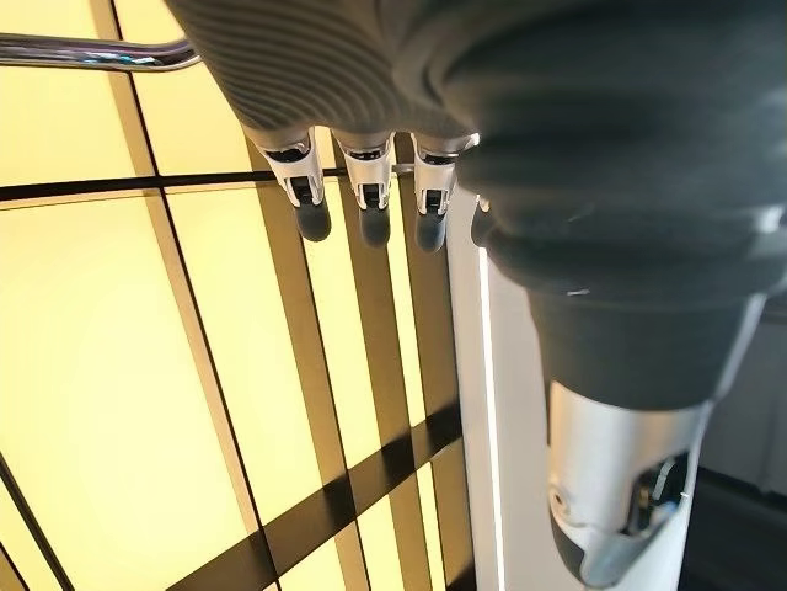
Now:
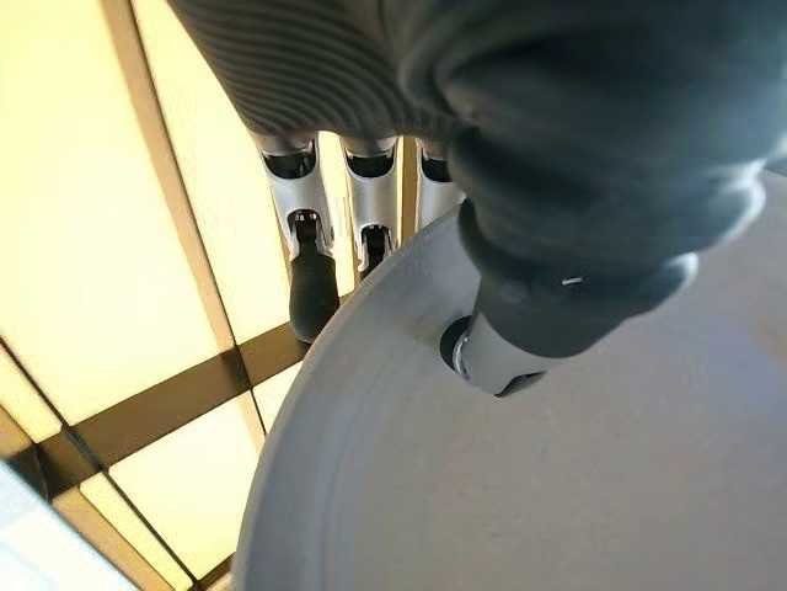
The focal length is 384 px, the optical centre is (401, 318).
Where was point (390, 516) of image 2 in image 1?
out of view
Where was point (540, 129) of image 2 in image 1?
on the gripper
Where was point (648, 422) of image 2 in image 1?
out of view
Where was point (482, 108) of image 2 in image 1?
on the gripper
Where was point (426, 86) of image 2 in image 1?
on the gripper
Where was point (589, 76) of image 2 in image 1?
on the gripper
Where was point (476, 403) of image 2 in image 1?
out of view
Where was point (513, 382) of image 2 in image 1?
on the gripper
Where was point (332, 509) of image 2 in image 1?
out of view
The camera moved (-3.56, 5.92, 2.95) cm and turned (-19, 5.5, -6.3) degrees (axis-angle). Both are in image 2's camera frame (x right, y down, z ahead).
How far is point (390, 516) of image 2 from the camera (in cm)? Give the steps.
Same point in image 1: out of view, so can't triangulate
Depth by eye ≈ 12.5 cm
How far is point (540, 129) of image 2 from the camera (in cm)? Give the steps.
Same point in image 1: it moves with the camera, so can't triangulate
Depth by eye ≈ 4.9 cm
